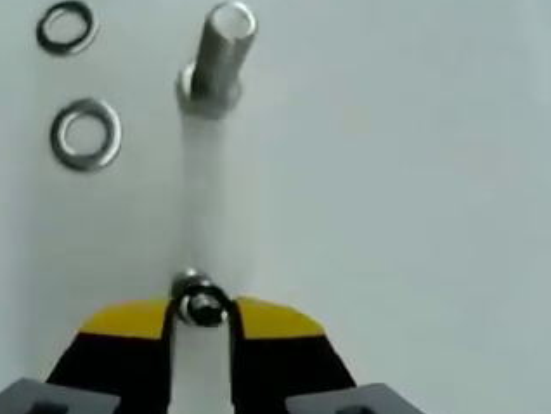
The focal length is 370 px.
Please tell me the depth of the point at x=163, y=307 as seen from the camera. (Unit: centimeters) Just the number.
10.0
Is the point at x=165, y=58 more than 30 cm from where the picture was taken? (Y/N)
N.
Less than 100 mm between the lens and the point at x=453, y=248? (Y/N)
N.
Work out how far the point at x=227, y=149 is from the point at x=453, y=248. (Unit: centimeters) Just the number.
15.4
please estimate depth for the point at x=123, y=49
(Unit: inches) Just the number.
6.4
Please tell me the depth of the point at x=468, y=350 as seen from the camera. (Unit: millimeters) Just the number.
217
